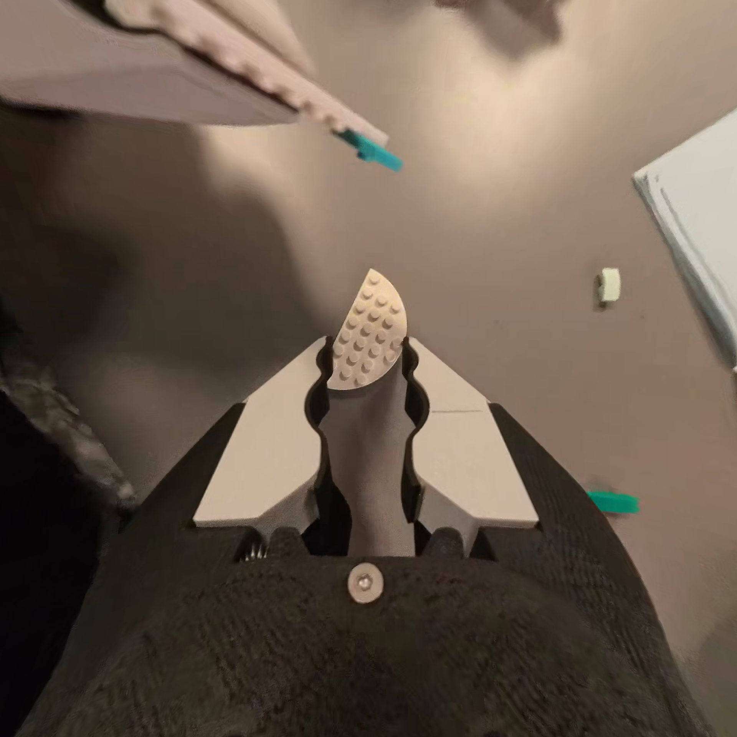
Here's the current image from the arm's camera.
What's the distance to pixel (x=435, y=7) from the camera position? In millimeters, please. 162 mm.
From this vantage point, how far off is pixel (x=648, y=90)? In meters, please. 0.177 m.
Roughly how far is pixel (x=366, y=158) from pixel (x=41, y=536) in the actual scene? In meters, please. 0.287 m.
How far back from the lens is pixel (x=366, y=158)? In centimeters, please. 8.7 cm.
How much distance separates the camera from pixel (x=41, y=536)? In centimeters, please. 19.6 cm.
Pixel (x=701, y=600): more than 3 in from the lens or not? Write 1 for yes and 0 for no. 1
